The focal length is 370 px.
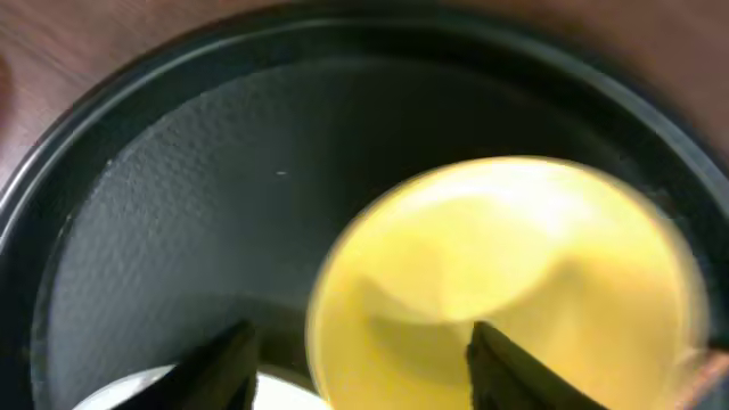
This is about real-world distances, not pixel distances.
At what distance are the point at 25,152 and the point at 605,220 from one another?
0.832ft

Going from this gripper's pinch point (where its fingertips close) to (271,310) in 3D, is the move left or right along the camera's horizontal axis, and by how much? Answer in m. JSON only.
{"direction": "left", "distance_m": 0.041}

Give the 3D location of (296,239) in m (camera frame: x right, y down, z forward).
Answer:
(-0.029, 0.016, 0.165)

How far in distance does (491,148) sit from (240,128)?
106 millimetres

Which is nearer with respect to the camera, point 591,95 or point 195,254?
point 591,95

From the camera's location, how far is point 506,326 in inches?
6.46

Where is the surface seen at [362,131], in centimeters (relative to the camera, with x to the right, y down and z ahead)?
(0.1, -3.0, 15.5)

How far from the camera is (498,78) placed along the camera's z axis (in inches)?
5.81

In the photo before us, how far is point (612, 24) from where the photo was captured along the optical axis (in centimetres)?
14.8

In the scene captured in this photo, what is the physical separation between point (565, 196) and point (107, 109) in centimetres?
18.6

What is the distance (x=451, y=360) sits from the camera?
165 millimetres

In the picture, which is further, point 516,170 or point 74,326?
point 74,326

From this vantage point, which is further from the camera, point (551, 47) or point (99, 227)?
point (99, 227)

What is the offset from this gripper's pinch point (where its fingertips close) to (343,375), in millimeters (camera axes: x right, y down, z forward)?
(-7, 30, 44)

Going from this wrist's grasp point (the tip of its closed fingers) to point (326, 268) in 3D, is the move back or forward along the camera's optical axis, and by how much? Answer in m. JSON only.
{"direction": "forward", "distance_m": 0.072}

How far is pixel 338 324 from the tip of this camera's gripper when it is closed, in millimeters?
57

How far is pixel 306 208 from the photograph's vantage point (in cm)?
16.2

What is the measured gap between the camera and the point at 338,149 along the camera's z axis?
0.514ft

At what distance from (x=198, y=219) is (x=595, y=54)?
0.599 ft

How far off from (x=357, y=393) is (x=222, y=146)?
0.114 meters

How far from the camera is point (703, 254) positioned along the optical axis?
0.497ft

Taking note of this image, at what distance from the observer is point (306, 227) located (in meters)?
0.164

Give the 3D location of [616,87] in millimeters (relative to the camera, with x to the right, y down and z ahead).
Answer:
(95, -44, 137)

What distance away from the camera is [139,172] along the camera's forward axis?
6.40 inches
